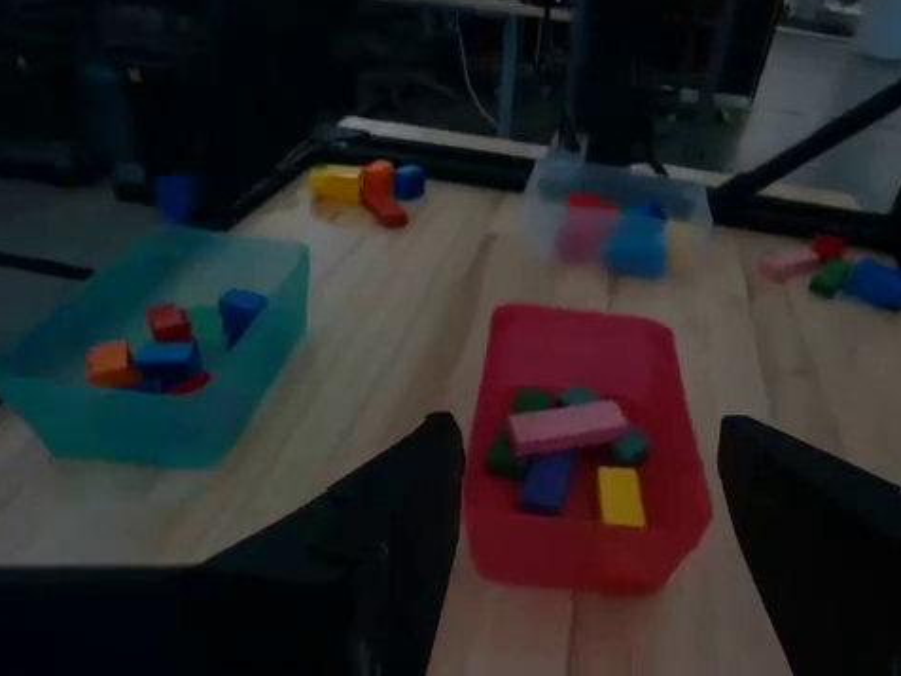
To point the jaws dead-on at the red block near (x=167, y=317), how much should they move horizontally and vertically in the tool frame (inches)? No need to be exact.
The gripper should go 11 in left and 3 in down.
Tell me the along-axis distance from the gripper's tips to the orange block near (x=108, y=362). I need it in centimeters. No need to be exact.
26 cm or so.
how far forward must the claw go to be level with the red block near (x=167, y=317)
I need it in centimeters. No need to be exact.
Approx. 32 cm.
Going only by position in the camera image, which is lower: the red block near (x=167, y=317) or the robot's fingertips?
The robot's fingertips are lower in the camera image.
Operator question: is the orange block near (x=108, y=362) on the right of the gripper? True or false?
False
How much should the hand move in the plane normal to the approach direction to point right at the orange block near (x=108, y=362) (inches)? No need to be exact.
Go 11 in left and 4 in down.
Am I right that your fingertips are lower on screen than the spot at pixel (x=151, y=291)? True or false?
True.
